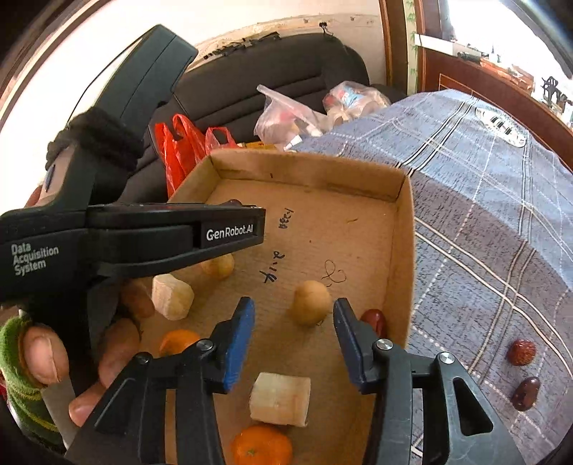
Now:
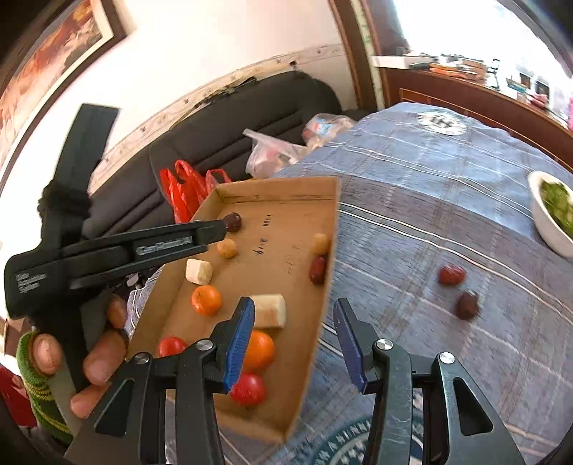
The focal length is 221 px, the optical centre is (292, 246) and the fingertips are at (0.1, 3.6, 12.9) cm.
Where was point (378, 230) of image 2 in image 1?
[450, 267]
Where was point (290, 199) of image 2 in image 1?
[322, 188]
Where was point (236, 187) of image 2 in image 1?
[240, 157]
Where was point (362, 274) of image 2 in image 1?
[425, 338]
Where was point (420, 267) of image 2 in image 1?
[493, 335]
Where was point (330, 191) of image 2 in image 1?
[392, 190]
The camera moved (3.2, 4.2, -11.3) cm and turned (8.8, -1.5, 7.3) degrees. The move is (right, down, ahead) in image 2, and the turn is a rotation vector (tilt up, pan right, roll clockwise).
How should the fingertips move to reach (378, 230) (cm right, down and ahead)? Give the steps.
Match in image 1: (450, 267)
Lens distortion: too large to triangulate
Depth by eye ≈ 25.4 cm
Right of the camera ≈ 10.5 cm
Down from the camera ≈ -2.0 cm
Offset = (right, down, depth) − fingertips = (10.5, -2.0, 25.4) − (0.1, 3.6, 12.9) = (10.4, -5.6, 12.5) cm
Between the fingers? no
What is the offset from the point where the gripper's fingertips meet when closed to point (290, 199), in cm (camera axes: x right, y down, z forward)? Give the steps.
Match in image 1: (322, 188)
Lens distortion: small
With the camera's turn undone = (322, 188) rotated by (-8.8, 1.5, -7.3) degrees = (322, 219)
Disparity in x = 322 − 290 = 32 px
Pixels from centre = 322 − 292 = 30 px
Depth = (focal length × move right − pixels from centre × move ahead) ÷ disparity = (221 × 3.2 − 30 × (-11.3)) ÷ 32 = (707.2 − (-339)) ÷ 32 = 1046.2 ÷ 32 = 32.7 cm
Right of the camera = (x − centre x) × depth ÷ focal length = (290 − 292) × 32.7 ÷ 221 = -0.3 cm
Down from the camera = (y − centre y) × depth ÷ focal length = (199 − 246) × 32.7 ÷ 221 = -7.0 cm
Offset = (right, down, depth) − fingertips = (-0.3, -7.0, 32.7) − (0.1, 3.6, 12.9) = (-0.4, -10.6, 19.8) cm
Between the fingers? no
